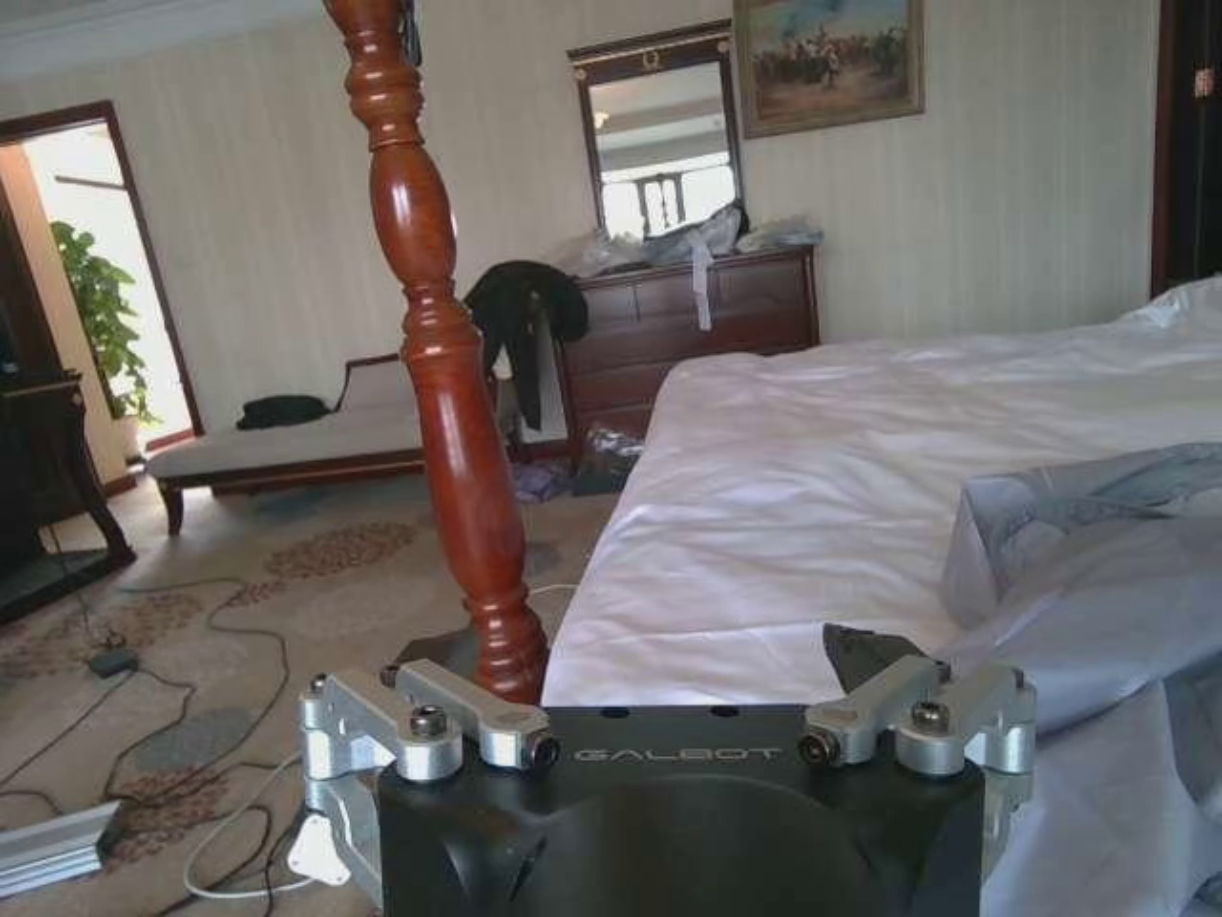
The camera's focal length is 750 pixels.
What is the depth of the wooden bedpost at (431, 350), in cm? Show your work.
Physical size ~ 8.2 cm
Opposite edges: (403, 357), (480, 339)
Apparent size = sqrt((480 - 403)**2 + (357 - 339)**2) = 79 px
Distance from the camera = focal length * physical size / apparent size = 750 * 8.2 / 79 = 77.8 cm
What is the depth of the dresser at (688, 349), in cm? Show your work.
Physical size ~ 114.6 cm
Opposite edges: (560, 370), (818, 329)
Apparent size = sqrt((818 - 560)**2 + (370 - 329)**2) = 261 px
Distance from the camera = focal length * physical size / apparent size = 750 * 114.6 / 261 = 329.3 cm
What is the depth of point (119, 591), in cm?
281.5
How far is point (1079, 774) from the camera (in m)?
0.274
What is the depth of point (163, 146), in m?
3.846
